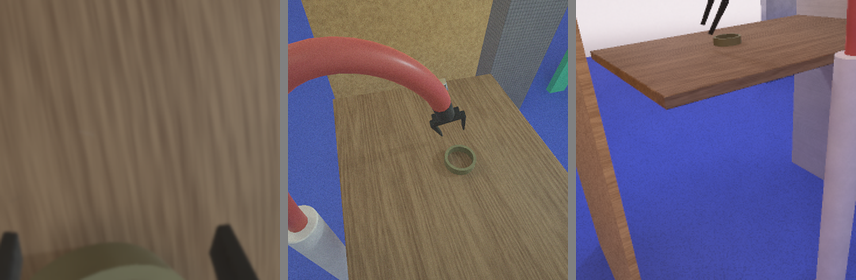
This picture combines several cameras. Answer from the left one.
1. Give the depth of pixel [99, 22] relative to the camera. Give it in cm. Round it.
16 cm
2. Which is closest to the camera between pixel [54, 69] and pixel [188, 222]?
pixel [54, 69]
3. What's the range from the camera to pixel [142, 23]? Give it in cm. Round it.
17 cm
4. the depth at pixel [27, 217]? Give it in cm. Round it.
17 cm
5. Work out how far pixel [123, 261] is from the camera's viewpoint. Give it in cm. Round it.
17 cm
